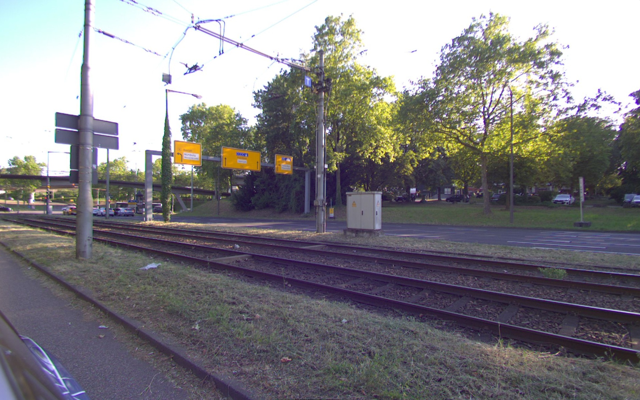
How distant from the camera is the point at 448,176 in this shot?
64532 millimetres

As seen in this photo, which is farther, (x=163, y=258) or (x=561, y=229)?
(x=561, y=229)

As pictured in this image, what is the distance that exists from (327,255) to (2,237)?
48.8ft

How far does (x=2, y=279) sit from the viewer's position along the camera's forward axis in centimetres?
676

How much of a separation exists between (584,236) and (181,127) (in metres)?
65.3

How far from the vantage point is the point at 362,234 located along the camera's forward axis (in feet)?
42.8

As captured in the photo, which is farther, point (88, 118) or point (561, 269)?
point (88, 118)

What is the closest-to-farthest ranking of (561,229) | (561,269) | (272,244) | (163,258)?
(561,269), (163,258), (272,244), (561,229)

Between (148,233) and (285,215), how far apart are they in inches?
995

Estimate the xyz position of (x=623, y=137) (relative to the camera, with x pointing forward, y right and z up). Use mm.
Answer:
(37863, 35111, 6756)

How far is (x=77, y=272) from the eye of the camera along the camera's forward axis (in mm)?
6590

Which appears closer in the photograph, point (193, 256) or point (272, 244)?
point (193, 256)

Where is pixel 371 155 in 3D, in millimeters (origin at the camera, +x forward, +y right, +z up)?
(42257, 7179, 5418)

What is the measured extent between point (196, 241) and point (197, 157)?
17153 millimetres

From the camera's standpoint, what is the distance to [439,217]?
30.6 meters

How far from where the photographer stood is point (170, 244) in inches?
503

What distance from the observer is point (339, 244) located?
41.1 ft

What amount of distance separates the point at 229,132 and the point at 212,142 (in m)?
6.63

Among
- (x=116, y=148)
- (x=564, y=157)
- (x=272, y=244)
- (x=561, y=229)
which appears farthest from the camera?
(x=564, y=157)

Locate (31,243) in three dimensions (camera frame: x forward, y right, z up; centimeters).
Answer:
(1184, -1010, -154)

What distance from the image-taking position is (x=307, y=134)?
38777 mm

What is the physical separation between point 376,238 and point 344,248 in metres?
1.68

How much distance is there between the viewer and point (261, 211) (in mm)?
48548
